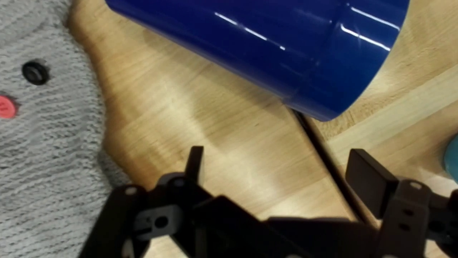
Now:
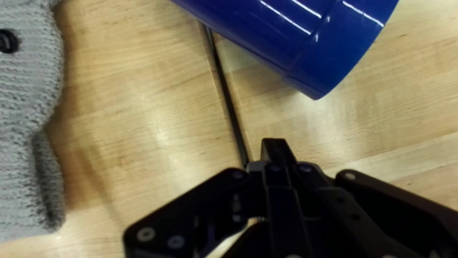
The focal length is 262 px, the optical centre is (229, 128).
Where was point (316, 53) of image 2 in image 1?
moved
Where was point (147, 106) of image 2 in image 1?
[189, 94]
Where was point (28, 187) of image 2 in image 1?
hidden
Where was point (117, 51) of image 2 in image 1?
[141, 47]
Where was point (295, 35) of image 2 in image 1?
moved
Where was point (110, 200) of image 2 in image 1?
hidden
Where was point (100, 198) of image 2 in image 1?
hidden
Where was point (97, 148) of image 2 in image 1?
[155, 149]
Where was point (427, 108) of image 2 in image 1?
out of view
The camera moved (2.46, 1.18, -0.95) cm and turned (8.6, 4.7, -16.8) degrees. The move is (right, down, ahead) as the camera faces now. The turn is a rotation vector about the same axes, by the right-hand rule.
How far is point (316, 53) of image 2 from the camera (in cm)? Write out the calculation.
In image 1: it moved, so can't triangulate
Estimated depth ≈ 14.3 cm
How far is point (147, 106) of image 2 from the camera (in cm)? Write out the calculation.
In image 1: (189, 94)
Lens distortion: small
With the camera's turn undone = (189, 94) rotated by (-8.6, -4.7, 16.8) degrees = (173, 120)
Disparity in x = 173 − 147 = 26 px
Pixels from centre = 173 − 229 = -56 px
Depth = (focal length × move right − pixels from centre × move ahead) / disparity = (262 × 2.46 − (-56) × (-0.95)) / 26 = (644.52 − 53.2) / 26 = 591.32 / 26 = 22.7 cm
